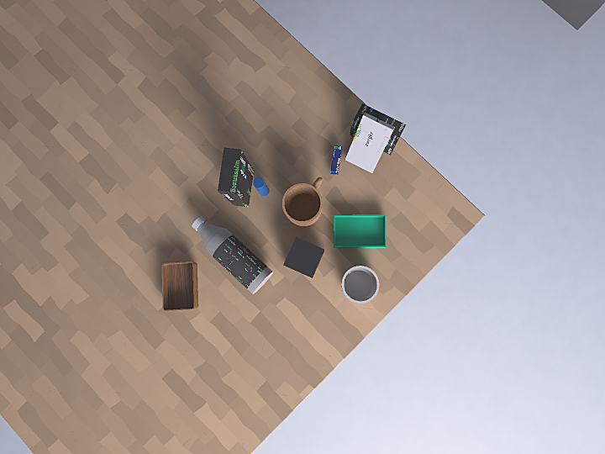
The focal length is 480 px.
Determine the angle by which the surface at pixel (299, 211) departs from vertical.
90 deg.
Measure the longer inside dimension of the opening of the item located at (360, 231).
105 mm.
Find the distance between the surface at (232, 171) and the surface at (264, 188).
112 mm.
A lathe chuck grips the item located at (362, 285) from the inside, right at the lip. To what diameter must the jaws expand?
67 mm.
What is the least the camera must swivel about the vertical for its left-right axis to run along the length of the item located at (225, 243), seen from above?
42 deg.
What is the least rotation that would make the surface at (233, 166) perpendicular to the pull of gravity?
1 deg.
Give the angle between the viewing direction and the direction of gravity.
7 deg.
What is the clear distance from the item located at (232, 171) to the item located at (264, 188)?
18 mm.
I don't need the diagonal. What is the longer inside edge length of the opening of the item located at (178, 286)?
97 mm.
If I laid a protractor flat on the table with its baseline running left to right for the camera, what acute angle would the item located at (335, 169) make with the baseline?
80 deg.
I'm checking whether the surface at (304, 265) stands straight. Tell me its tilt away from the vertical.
90 deg.
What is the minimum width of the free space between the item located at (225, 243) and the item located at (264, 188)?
104 mm.
